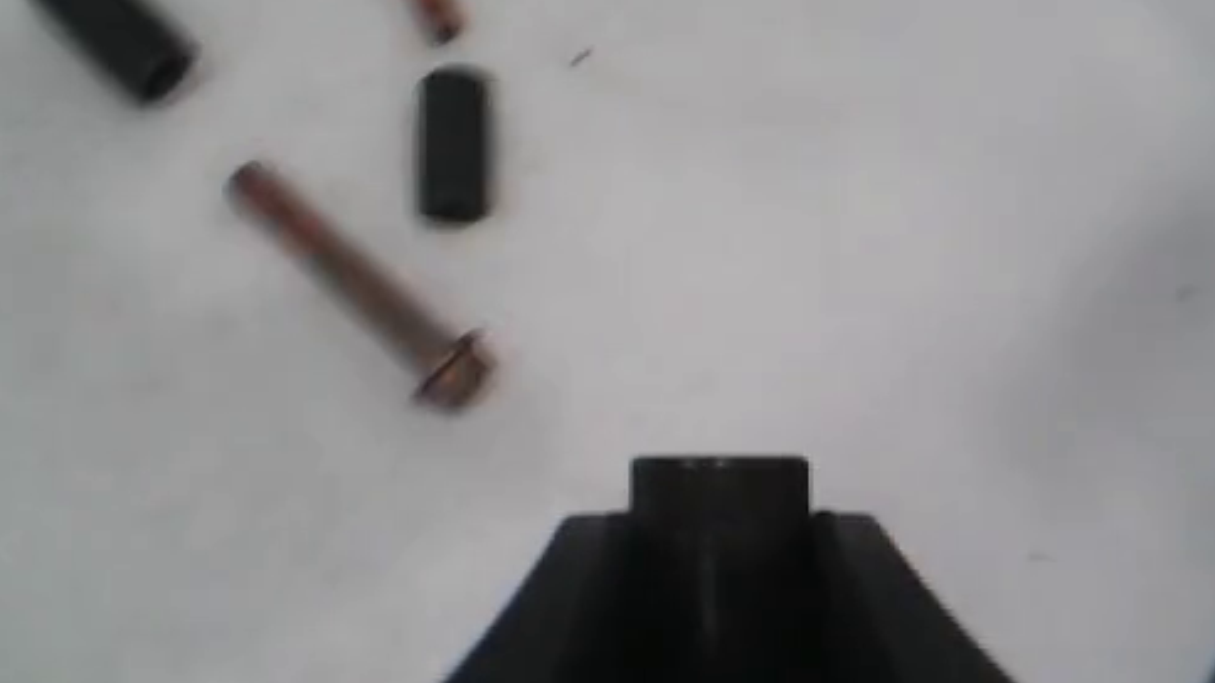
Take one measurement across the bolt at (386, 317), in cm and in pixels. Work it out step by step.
Physical size ~ 8.1 cm
Edges: (227, 189), (477, 391)
Size in the image = sqrt((477 - 227)**2 + (391 - 189)**2) = 321 px
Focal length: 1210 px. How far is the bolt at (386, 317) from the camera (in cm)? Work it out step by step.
Distance from the camera = focal length * physical size / size in the image = 1210 * 8.1 / 321 = 30.5 cm
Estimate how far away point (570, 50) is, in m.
0.374
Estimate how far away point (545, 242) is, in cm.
34.5
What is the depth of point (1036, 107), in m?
0.435
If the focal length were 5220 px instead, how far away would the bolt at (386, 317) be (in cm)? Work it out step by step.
Distance from the camera = focal length * physical size / size in the image = 5220 * 8.1 / 321 = 131.7 cm
